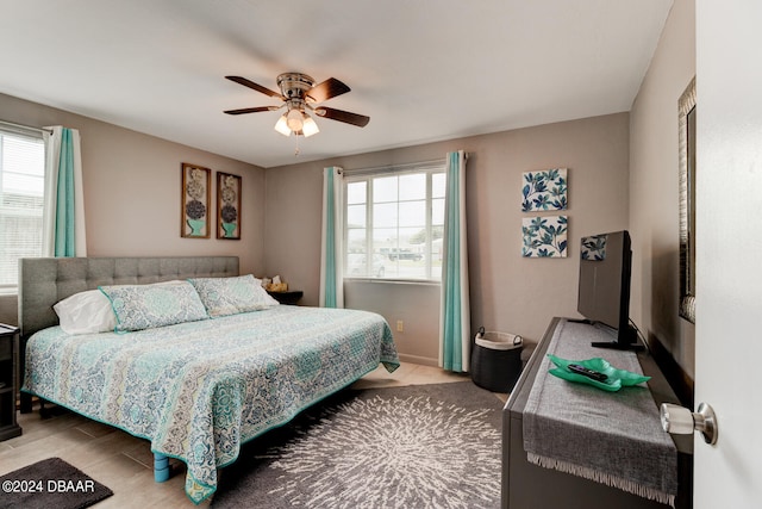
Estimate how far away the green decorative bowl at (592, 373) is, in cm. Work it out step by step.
Endpoints: (547, 356), (647, 381)
Physical span ~ 37.0 cm
Span in the image = sqrt((647 - 547)**2 + (381 - 356)**2) = 103 px
Focal length ~ 360 px
Distance = focal length * physical span / span in the image = 360 * 37.0 / 103 = 129.3 cm
